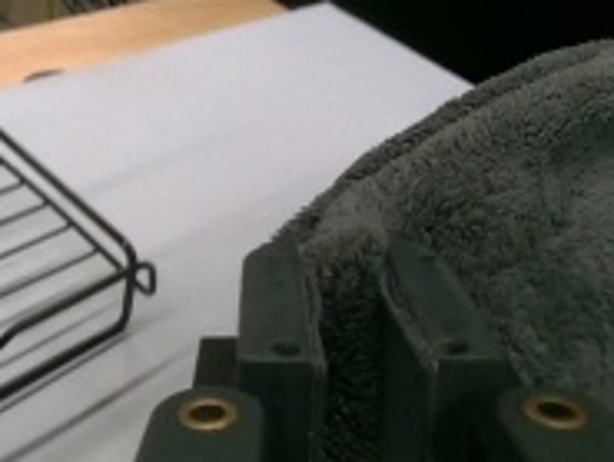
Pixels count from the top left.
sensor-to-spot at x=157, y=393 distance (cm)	28.3
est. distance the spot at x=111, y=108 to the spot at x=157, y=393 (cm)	21.6
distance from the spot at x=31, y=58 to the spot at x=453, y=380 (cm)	49.4
